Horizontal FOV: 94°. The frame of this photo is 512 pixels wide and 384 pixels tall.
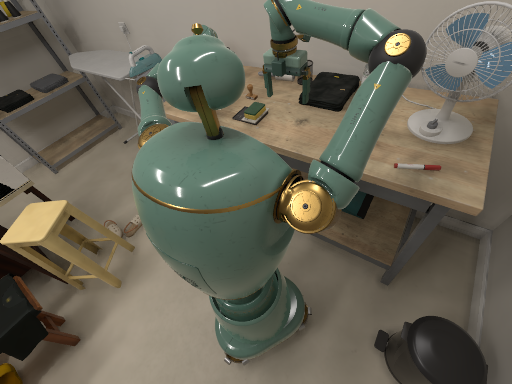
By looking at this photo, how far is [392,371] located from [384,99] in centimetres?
130.4

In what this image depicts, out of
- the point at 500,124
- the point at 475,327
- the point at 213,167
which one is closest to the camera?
the point at 213,167

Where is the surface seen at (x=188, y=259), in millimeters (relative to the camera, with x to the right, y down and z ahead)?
(-137, 137, 484)

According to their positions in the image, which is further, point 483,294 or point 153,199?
point 483,294

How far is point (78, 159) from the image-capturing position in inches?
107.02

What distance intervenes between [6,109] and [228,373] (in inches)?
113.12

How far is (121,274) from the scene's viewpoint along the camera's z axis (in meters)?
1.703

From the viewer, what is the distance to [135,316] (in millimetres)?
1500

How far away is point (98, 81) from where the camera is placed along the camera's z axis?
9.840 ft

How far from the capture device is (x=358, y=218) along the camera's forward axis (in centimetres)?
142.8

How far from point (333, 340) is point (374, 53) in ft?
4.425

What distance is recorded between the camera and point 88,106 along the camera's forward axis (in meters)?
3.033

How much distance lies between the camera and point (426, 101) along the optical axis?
102.8 cm

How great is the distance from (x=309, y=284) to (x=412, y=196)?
85.9 centimetres

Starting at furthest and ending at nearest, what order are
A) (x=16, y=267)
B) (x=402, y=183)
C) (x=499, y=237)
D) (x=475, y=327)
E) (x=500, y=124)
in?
(x=16, y=267) → (x=499, y=237) → (x=475, y=327) → (x=500, y=124) → (x=402, y=183)

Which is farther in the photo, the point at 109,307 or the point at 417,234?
the point at 109,307

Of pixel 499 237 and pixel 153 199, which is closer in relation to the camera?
pixel 153 199

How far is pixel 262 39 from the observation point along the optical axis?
1.375 m

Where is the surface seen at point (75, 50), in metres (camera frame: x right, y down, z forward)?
(-2.075, -1.627, 2.733)

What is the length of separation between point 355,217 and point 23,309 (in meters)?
1.763

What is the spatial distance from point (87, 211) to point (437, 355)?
2581mm

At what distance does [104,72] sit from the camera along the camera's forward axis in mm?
1867

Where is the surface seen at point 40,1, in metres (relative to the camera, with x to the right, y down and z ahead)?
(-2.154, -1.904, 2.376)
